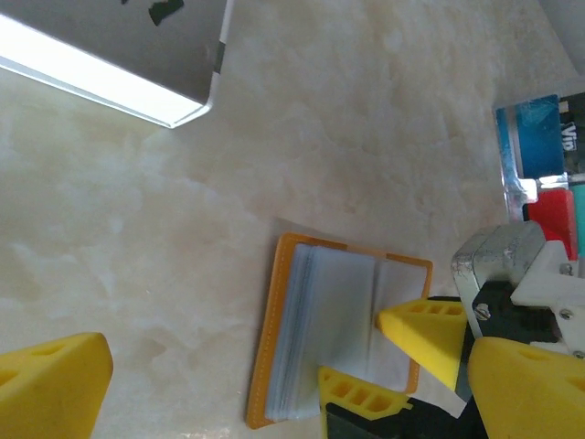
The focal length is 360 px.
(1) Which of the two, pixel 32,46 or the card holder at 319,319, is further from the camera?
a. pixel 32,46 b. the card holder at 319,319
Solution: b. the card holder at 319,319
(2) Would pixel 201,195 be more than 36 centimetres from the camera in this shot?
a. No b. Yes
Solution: a. No
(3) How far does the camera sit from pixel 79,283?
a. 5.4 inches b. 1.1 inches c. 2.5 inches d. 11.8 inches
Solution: a. 5.4 inches
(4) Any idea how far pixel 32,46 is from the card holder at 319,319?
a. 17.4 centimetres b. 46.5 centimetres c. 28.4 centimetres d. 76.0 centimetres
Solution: a. 17.4 centimetres
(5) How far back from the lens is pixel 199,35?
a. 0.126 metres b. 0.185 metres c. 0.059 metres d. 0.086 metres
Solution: a. 0.126 metres
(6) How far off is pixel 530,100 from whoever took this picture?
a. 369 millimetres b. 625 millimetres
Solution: a. 369 millimetres
